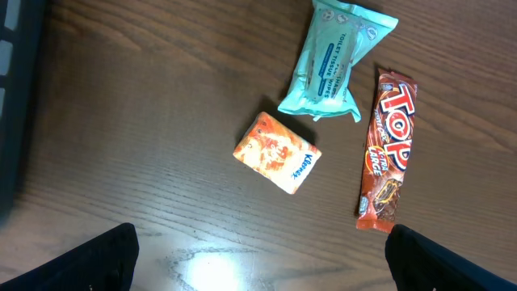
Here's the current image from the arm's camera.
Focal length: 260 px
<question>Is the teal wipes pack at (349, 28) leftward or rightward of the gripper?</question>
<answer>right</answer>
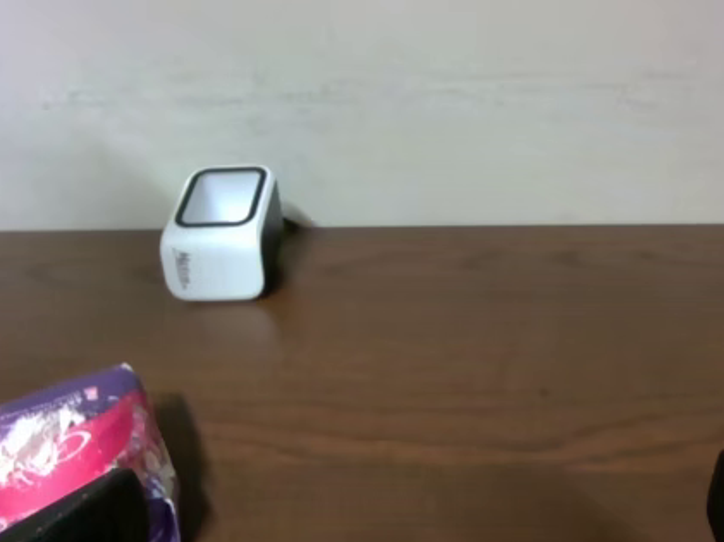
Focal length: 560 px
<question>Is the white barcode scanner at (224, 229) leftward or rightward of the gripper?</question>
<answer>left</answer>
